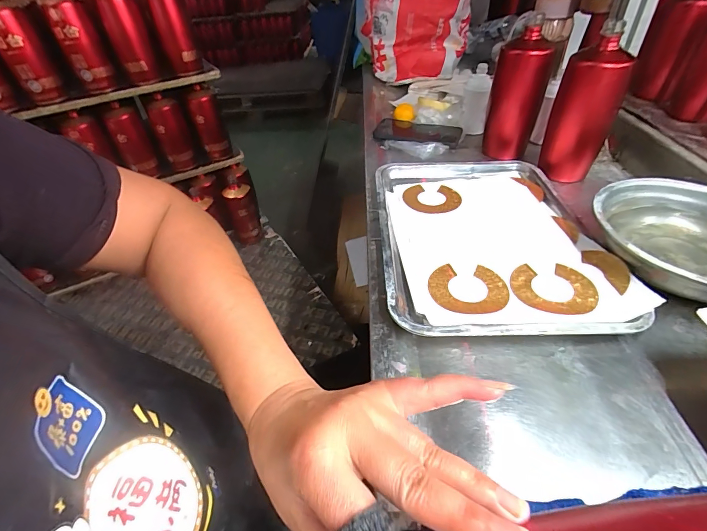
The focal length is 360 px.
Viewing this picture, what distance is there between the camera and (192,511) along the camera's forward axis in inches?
8.59

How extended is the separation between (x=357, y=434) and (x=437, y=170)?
1.595 ft

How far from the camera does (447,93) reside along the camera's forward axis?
2.783ft

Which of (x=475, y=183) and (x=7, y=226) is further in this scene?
(x=475, y=183)

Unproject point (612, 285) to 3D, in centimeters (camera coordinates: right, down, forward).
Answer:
(27.4, 2.1, 38.4)

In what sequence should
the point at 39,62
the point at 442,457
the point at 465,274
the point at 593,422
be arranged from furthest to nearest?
1. the point at 39,62
2. the point at 465,274
3. the point at 593,422
4. the point at 442,457

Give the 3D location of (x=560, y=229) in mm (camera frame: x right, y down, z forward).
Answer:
(264, -46, 463)

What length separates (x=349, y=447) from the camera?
175mm

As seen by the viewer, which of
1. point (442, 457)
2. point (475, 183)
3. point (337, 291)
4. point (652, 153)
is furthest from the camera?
point (337, 291)

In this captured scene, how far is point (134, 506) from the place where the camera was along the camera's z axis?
0.191 meters

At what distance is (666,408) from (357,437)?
28.2 centimetres

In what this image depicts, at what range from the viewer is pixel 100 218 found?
25.6 cm

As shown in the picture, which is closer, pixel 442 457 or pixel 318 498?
pixel 318 498

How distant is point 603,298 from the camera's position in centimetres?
37.5

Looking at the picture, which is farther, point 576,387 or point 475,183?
point 475,183

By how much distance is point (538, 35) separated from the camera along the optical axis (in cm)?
53.8

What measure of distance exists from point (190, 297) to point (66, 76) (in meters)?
0.875

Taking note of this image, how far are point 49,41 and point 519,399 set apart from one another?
110.5 centimetres

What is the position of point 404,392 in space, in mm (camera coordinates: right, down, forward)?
(29, 72, 208)

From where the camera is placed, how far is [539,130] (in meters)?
0.666

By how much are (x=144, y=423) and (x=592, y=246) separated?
47.8 cm

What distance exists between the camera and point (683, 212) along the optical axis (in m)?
0.456

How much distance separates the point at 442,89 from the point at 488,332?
0.755m
